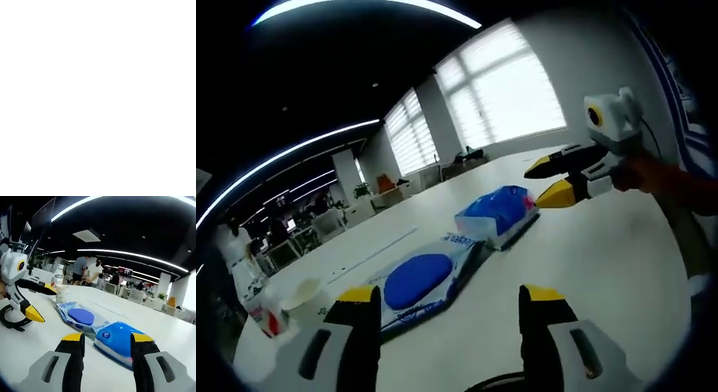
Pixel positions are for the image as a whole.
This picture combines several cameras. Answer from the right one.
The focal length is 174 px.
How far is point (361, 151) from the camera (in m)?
5.873
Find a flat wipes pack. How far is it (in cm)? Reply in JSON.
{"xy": [420, 280], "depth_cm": 21.7}
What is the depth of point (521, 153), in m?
1.581
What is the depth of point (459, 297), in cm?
18.9
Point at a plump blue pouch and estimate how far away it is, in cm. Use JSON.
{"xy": [499, 210], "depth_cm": 26.3}
